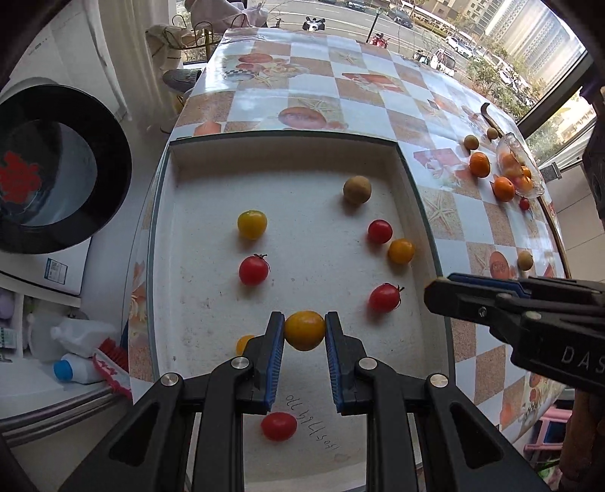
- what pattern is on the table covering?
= checks with seashells and starfish
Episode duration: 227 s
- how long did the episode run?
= 227 s
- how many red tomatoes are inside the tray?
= four
- Could you estimate how much farther the white tray at 287,151 is from the camera than the yellow cherry tomato at 304,330 (centimetres)? Leave out the unit.
= 8.3
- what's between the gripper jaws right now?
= a yellow-orange cherry tomato
- the spot at 227,235 further from lens than the spot at 275,104
= No
